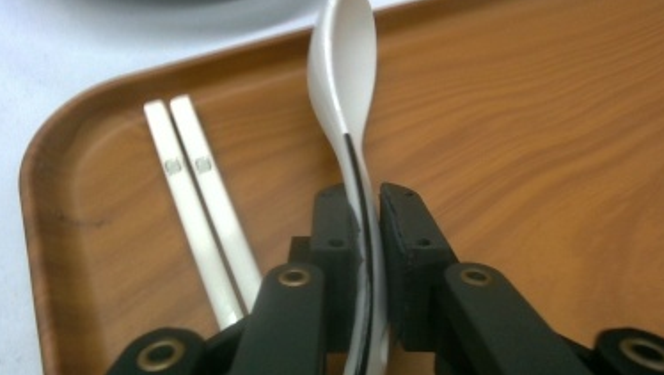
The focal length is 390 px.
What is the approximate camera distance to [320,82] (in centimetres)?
9.9

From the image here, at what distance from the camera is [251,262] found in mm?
107

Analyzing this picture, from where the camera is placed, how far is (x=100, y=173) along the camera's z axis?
120 mm

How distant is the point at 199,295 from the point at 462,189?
0.089m

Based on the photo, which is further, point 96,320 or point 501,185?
point 501,185

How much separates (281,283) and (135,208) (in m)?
0.072

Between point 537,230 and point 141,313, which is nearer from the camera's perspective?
point 141,313

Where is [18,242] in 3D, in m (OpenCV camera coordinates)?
(-0.092, 0.016, 0.110)

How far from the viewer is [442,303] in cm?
6.7

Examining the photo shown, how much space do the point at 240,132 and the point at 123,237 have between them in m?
0.050

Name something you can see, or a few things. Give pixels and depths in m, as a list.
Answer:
- spoon (347,66): 0.108 m
- tray (526,112): 0.152 m

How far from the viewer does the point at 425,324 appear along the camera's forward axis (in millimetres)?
73

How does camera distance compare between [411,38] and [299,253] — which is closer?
[299,253]

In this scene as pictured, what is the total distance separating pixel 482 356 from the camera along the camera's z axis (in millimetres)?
53

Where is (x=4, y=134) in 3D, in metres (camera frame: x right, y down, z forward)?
(-0.112, -0.018, 0.130)

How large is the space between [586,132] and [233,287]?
0.463ft

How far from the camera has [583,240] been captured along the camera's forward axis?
0.406ft

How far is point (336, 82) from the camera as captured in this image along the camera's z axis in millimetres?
98
